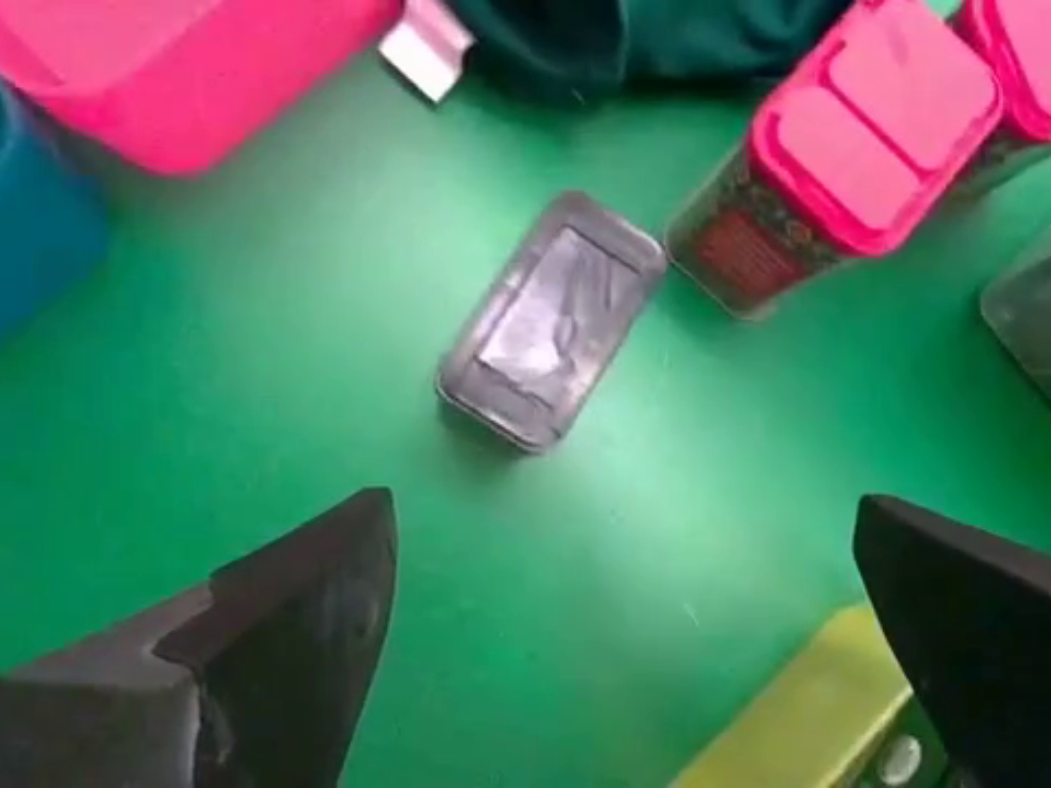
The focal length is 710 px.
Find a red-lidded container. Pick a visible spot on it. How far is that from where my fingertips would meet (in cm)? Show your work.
Where the fingertips would meet: at (637, 518), depth ≈ 10.9 cm
Red-lidded container: at (876, 121), depth ≈ 17.6 cm
Forward = object depth - fingertip depth = 17.6 - 10.9 = 6.7 cm
Right of the fingertips ≈ 6.6 cm
Down from the fingertips ≈ -8.7 cm
Total distance = √(forward² + right² + down²) = √(6.7² + 6.6² + (-8.7)²) = 12.8 cm
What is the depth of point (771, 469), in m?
0.25
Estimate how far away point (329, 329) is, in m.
0.23
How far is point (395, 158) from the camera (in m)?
0.24
